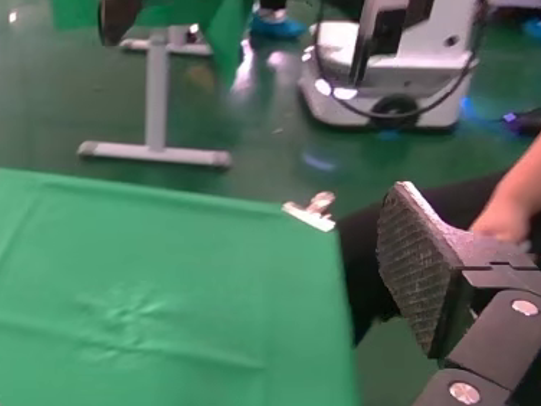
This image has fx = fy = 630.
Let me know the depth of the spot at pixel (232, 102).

roughly 273 centimetres

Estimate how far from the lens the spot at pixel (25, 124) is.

roughly 249 centimetres

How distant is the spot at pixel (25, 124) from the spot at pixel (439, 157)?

roughly 168 centimetres

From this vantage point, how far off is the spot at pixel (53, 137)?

roughly 244 centimetres

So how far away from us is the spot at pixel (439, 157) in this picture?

roughly 262 centimetres

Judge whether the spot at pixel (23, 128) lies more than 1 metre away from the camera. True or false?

true

